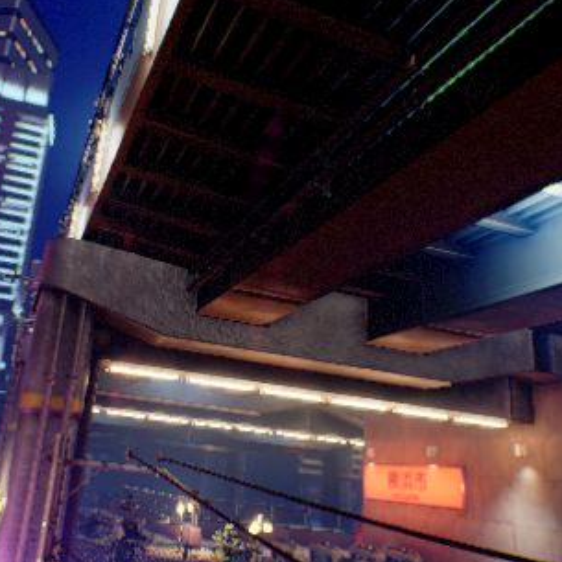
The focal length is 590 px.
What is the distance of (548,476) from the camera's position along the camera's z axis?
2144 cm

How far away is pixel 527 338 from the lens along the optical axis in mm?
21420

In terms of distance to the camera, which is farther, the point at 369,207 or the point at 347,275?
the point at 347,275

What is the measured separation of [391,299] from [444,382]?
12.0 feet

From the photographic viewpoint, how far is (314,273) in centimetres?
1291

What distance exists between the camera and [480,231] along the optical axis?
14464 millimetres

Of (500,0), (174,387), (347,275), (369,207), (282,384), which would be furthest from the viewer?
(174,387)

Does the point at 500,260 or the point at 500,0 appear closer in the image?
the point at 500,0

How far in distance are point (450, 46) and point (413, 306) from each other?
9521 millimetres

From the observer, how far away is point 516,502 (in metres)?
22.3

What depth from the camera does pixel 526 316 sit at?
15.1 metres

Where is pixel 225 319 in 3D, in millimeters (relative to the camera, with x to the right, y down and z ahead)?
(-1625, 1095, 16581)

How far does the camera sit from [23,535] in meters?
13.0

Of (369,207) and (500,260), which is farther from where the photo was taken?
(500,260)

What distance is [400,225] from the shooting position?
10.5m

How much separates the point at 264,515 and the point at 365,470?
33979mm

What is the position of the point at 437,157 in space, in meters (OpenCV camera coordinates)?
(2.02, -1.65, 8.35)

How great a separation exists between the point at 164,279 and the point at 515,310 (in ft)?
28.5

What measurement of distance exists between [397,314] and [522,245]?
4.37 m

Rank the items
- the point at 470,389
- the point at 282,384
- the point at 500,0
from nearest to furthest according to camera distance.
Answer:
the point at 500,0 < the point at 282,384 < the point at 470,389

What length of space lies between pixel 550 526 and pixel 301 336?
10.9m

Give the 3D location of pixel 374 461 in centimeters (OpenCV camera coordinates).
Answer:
(437, 882, 2987)

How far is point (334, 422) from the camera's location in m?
34.8
